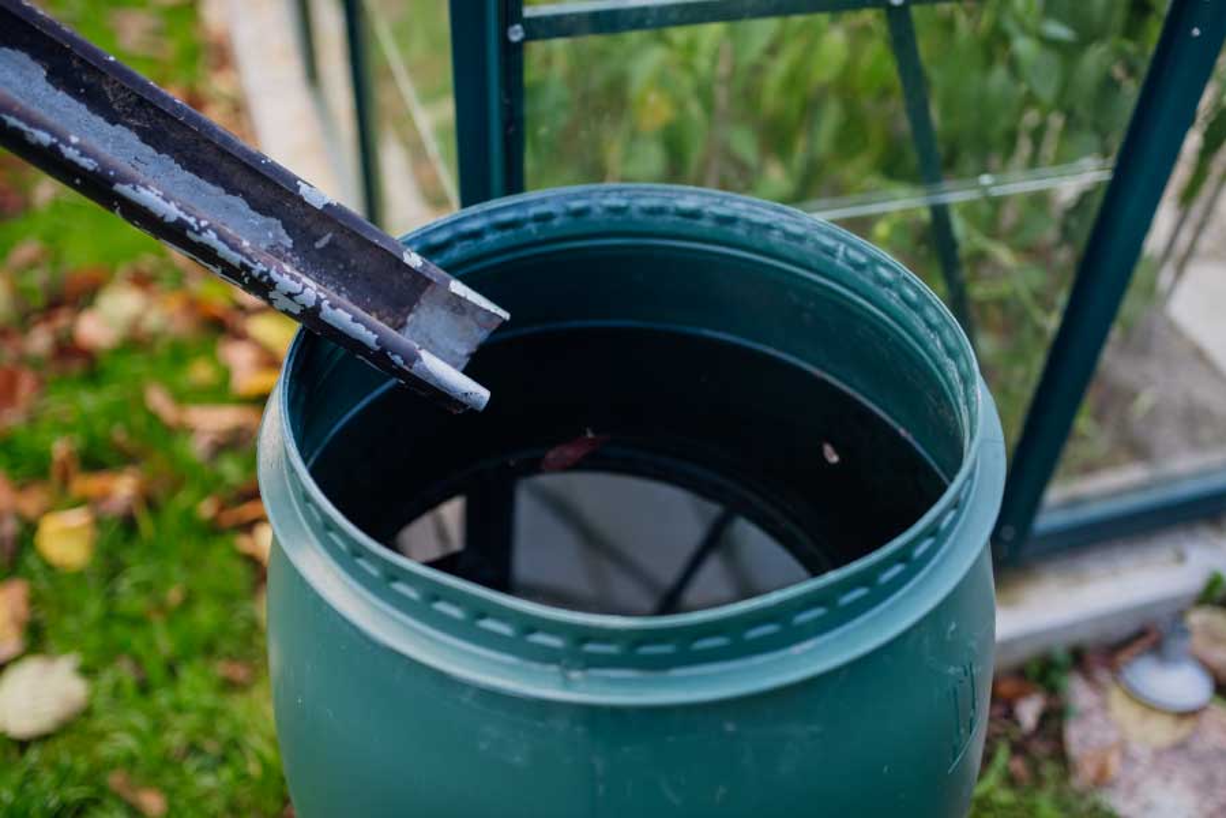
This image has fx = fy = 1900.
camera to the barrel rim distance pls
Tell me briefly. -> 1.10 m or so.
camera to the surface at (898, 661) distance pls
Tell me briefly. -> 1.18 m or so.
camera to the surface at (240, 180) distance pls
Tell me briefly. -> 1.25 m or so.
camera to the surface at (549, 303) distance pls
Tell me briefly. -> 1.47 m or so.
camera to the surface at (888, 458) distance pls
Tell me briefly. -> 1.44 m or so.
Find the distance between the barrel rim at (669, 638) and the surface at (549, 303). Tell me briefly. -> Close to 0.43 m.
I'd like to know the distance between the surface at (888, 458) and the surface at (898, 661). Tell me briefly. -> Approximately 0.29 m.
